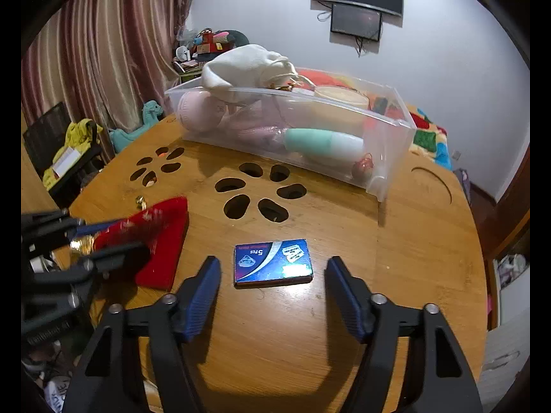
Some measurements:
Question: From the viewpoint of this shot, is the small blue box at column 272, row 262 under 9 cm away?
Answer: No.

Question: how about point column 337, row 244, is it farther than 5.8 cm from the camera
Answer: Yes.

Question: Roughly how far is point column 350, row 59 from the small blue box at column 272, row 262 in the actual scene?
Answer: About 177.9 cm.

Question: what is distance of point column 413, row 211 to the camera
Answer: About 15.7 cm.

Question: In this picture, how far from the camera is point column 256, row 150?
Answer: About 19.4 cm.

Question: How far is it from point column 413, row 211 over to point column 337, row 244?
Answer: About 9.8 cm.

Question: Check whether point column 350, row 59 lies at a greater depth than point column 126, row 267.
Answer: Yes.

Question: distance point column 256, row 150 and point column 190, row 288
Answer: About 15.1 cm.

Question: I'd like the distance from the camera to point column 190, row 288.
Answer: About 8.0 cm.

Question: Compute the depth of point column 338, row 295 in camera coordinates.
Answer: About 9.4 cm.

